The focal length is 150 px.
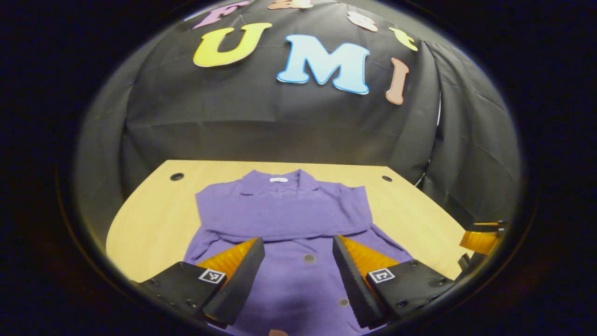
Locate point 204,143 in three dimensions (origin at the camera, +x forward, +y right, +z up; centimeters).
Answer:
(54.2, -40.7, 13.5)

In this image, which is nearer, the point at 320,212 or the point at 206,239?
the point at 206,239

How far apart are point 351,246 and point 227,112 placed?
612 millimetres

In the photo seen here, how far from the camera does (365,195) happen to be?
0.37 meters

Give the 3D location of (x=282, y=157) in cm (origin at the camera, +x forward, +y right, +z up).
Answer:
(63.7, -6.8, 6.4)

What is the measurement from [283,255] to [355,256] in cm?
18.2

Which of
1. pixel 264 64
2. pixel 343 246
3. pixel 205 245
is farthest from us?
pixel 264 64

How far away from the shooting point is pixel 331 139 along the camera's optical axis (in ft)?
2.06

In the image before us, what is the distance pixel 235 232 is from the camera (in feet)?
0.79

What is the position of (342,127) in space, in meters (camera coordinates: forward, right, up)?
(0.605, 0.191, 0.215)

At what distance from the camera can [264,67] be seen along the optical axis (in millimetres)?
438

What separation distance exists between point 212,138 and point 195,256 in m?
0.52

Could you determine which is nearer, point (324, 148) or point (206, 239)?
point (206, 239)

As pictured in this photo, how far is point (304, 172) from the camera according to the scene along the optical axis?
522 millimetres

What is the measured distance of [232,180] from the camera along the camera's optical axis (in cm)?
45.8

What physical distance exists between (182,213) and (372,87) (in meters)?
0.87

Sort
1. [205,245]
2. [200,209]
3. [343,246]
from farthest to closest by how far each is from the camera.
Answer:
[200,209]
[205,245]
[343,246]

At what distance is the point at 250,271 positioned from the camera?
8.9cm

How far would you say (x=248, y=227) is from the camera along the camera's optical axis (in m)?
0.26

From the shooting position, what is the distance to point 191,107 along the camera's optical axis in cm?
45.5

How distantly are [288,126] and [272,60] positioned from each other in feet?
1.09

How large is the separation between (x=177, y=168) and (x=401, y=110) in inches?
43.07
